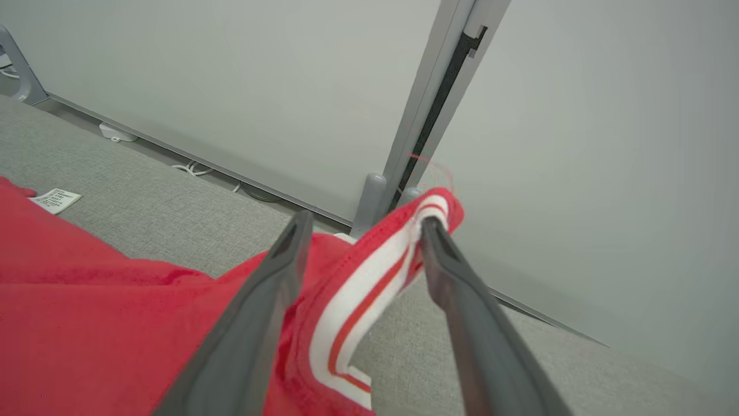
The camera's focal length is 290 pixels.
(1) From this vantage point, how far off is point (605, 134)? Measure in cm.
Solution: 34.9 cm
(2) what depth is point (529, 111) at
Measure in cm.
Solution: 36.2 cm
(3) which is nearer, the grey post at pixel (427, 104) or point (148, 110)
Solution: the grey post at pixel (427, 104)
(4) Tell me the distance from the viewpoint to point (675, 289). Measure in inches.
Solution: 17.9 in
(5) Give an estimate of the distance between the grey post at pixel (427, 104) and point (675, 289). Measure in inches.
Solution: 20.9 in
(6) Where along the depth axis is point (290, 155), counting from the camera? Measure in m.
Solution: 0.544 m
